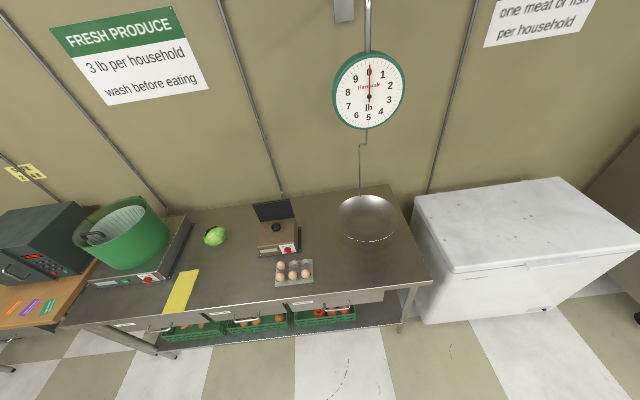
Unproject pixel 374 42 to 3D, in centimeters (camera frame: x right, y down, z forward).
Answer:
(23.7, -68.5, 97.8)

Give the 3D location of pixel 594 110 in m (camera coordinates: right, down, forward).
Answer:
(1.546, -0.504, 1.266)

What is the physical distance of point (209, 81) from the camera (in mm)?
1039

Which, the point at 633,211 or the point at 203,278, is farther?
the point at 633,211

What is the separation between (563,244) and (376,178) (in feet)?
3.170

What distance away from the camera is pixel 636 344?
1426 mm

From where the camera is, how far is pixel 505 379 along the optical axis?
1390 mm

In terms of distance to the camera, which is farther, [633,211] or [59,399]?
[59,399]

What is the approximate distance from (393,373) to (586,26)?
208.6cm

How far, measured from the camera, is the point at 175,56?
963 millimetres

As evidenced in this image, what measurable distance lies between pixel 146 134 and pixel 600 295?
318.3 cm

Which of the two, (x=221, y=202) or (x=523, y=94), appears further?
(x=221, y=202)

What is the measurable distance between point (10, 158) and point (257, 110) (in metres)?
1.399

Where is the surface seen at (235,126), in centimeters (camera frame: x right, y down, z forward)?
(-44.8, -39.0, 119.2)

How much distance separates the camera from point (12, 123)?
3.635ft

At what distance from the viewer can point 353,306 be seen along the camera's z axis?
1516 millimetres

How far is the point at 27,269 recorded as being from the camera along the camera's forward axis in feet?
3.937

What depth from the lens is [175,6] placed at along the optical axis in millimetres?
857

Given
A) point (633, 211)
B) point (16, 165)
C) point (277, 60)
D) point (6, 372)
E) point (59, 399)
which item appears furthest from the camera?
point (6, 372)

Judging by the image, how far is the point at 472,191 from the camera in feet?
4.610

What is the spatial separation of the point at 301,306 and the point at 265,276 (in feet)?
0.763

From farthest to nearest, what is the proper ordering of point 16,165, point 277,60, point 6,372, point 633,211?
point 6,372
point 633,211
point 16,165
point 277,60

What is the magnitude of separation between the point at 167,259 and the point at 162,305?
236 millimetres
